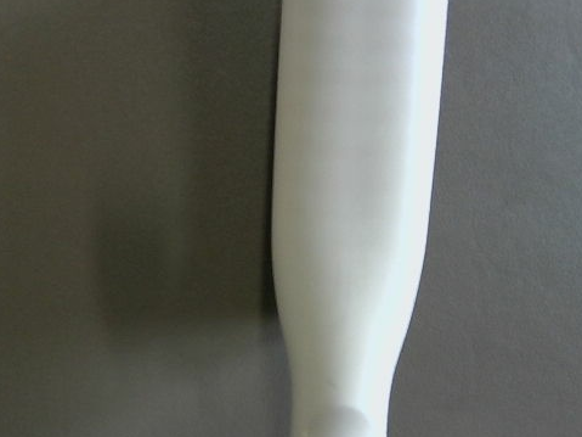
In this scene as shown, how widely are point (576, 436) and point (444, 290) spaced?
0.230ft

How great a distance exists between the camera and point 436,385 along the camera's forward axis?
197mm

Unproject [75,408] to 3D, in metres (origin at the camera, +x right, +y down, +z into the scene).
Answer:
(-0.077, 0.067, 0.199)

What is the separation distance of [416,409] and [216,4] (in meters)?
0.155

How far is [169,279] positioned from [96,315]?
0.095 feet

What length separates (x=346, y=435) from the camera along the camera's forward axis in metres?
0.128

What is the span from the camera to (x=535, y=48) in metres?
0.189

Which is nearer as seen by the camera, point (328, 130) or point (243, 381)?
point (328, 130)

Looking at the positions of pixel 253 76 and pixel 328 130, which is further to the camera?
pixel 253 76

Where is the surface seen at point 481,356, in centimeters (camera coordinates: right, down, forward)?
(6.6, 4.8, 19.7)

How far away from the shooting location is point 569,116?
19.1 cm

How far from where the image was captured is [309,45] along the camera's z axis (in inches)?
5.28

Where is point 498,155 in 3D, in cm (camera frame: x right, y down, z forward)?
(7.1, -2.2, 19.2)

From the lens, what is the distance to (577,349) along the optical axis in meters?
0.196

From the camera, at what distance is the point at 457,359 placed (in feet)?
0.645

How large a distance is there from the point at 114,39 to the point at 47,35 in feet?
0.075

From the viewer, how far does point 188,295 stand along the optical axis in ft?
0.644

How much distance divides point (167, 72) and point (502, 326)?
0.145m

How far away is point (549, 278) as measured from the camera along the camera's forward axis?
0.195 m

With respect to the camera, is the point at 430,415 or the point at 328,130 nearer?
the point at 328,130
